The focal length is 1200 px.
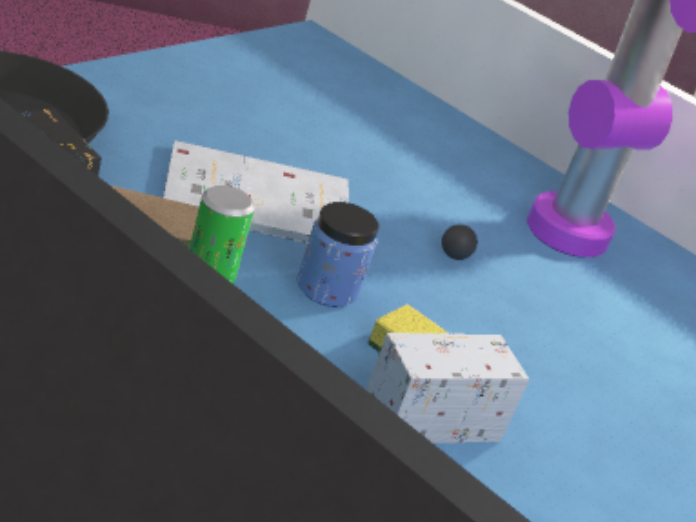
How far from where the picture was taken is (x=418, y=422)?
1.132 meters

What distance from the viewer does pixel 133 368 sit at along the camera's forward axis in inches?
22.36

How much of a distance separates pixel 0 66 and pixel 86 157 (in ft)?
1.473

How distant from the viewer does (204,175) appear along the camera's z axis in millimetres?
1432

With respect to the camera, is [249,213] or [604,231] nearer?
[249,213]

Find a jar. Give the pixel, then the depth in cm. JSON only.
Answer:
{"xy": [338, 253], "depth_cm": 125.5}

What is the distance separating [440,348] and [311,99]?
26.12 inches

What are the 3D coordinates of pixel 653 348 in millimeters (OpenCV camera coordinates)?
(352, 101, 1409)

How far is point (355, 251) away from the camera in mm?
1255

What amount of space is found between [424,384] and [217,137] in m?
0.571

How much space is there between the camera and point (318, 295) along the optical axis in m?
1.285

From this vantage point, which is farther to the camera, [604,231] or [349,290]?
[604,231]

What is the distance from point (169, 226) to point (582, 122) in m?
0.530

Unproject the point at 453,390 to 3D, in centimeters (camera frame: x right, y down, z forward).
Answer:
(9.8, 12.0, 111.9)

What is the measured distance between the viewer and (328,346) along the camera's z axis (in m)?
1.238

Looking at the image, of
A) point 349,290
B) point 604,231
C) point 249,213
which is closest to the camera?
point 249,213

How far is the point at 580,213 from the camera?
5.012 ft

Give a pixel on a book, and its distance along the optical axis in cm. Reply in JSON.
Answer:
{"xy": [268, 182], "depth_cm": 145.9}

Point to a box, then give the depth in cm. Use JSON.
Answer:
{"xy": [449, 384], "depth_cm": 111.3}

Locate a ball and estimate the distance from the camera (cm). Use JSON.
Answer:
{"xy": [458, 242], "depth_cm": 142.5}

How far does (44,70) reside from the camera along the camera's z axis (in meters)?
1.491
